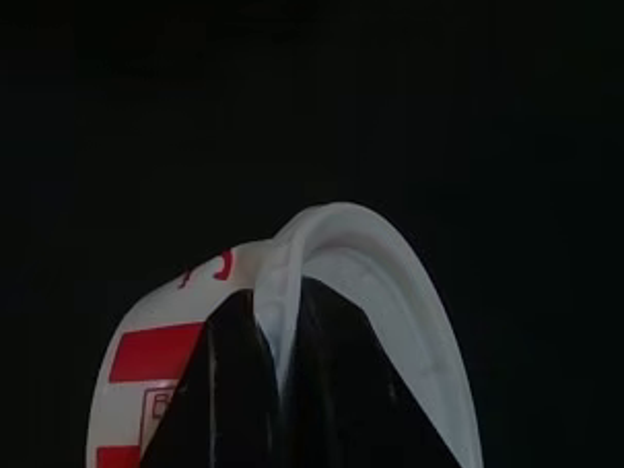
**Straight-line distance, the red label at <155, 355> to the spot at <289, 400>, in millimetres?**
around 38 millimetres

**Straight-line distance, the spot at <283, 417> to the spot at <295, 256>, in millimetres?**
around 22 millimetres

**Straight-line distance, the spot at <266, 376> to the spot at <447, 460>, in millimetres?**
around 19 millimetres

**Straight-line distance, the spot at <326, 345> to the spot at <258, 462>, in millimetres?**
around 16 millimetres

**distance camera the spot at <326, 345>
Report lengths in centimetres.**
around 8.8 centimetres

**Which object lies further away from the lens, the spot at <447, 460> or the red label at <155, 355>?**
the red label at <155, 355>

